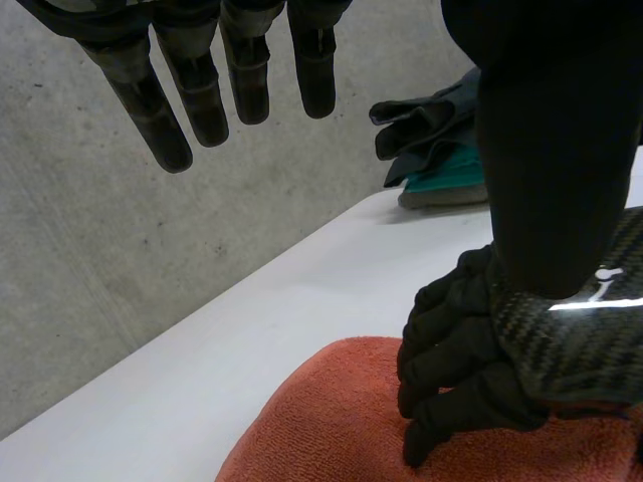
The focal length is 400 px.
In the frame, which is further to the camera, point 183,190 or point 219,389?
point 183,190

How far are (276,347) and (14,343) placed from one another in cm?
39.5

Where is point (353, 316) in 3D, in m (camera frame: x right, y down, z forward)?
(0.036, 0.084, 0.460)

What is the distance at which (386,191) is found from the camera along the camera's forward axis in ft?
3.19

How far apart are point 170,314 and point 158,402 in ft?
0.84

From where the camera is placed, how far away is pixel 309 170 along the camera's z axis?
89.7 centimetres

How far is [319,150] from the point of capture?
3.000 feet

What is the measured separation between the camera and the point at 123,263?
2.123 ft

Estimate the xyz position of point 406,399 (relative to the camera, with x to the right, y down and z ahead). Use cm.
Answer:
(4.6, 8.5, 21.5)

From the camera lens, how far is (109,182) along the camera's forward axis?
24.97 inches

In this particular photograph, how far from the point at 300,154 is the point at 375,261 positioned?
39.3 cm

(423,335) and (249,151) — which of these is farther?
(249,151)

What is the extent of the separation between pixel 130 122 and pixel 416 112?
46.7 centimetres

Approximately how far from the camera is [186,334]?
2.044 feet

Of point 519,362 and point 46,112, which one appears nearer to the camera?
point 519,362

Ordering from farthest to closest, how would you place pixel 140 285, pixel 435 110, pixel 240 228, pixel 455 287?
1. pixel 240 228
2. pixel 140 285
3. pixel 435 110
4. pixel 455 287

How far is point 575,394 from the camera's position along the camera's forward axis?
138mm

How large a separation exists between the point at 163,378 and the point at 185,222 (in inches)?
11.69

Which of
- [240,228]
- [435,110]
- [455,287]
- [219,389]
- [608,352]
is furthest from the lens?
[240,228]

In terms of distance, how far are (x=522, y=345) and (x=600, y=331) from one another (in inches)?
1.04

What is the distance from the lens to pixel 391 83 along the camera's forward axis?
1.07m

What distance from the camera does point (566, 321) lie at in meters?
0.15

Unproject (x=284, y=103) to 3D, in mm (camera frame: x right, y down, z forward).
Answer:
(-82, -305, 854)
